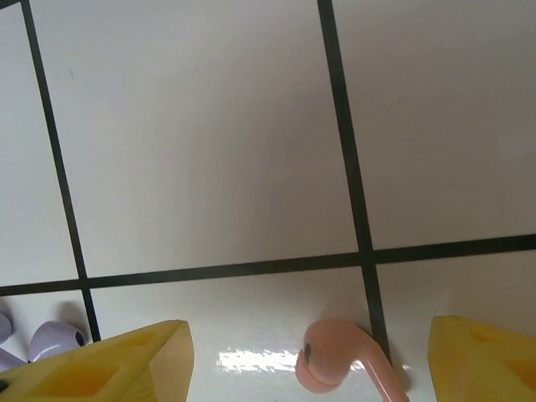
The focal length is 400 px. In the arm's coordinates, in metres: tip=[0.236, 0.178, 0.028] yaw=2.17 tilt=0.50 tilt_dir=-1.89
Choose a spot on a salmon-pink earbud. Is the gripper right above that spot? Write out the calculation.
Salmon-pink earbud: at (344, 362)
Going straight down, the gripper lands at: (330, 309)
Error right in the image ≈ 0.005 m
Error up in the image ≈ -0.013 m
Image right, in the arm's axes = (cos(yaw), sin(yaw)) = (cos(2.17), sin(2.17)) = (-0.564, 0.826)
Image up, in the arm's axes = (-sin(yaw), cos(yaw)) = (-0.826, -0.564)
Move = error right × image right + error up × image up = 0.005 × (-0.564, 0.826) + (-0.013) × (-0.826, -0.564) = (0.008, 0.011) m
Target = tip + move = (0.236, 0.178) + (0.008, 0.011) = (0.244, 0.189) m
Length of the move = √(0.008² + 0.011²) = 0.014 m
Lined up (within 0.02 m)? 0.014 < 0.02, so yes
